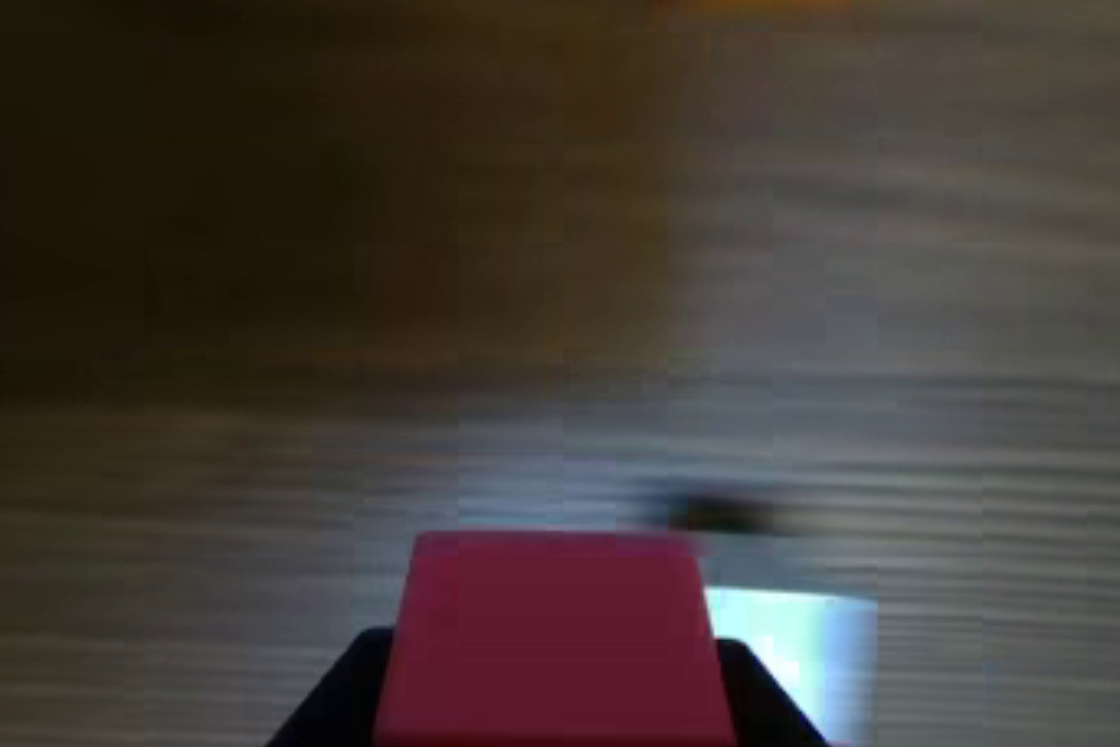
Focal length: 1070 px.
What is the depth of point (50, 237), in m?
0.182
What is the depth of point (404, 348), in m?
0.187
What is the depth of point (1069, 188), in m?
0.188
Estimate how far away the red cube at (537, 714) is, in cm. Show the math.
True size: about 2.5 cm
Edges: (378, 714), (728, 714)
Apparent size = 728 - 378 = 350 px
Distance = focal length * true size / apparent size = 1070 * 2.5 / 350 = 7.6 cm
